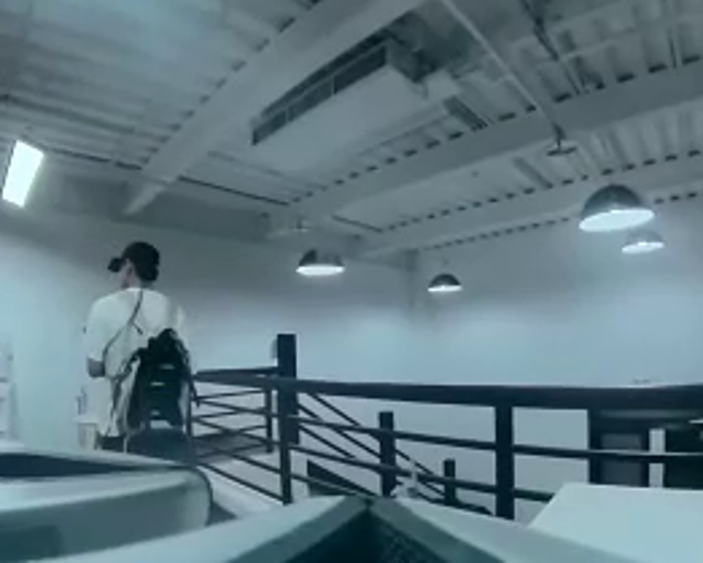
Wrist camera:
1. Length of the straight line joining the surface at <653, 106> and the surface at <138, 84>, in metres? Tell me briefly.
I'd say 3.71 metres.
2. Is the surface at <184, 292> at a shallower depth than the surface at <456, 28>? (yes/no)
no
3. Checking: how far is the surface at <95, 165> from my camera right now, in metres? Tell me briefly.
Close to 3.72 metres.
